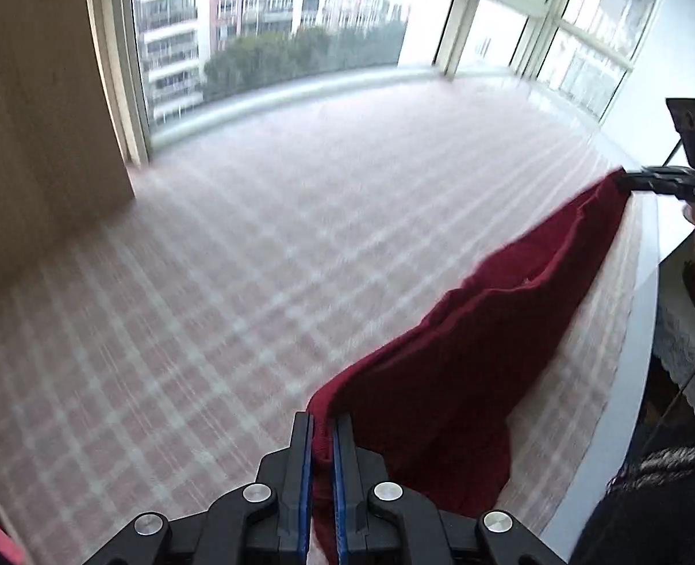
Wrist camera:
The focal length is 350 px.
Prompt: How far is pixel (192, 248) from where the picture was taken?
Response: 0.365m.

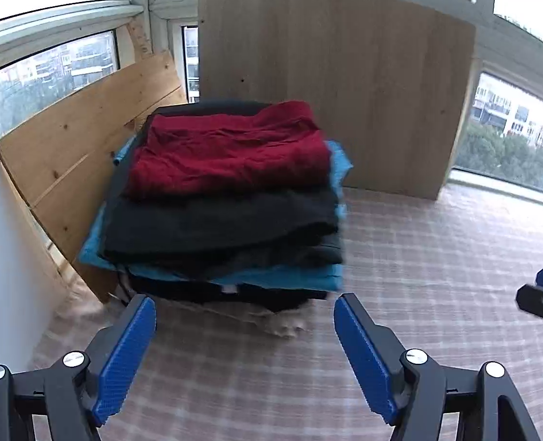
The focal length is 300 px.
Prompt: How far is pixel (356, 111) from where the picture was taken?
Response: 0.542m.

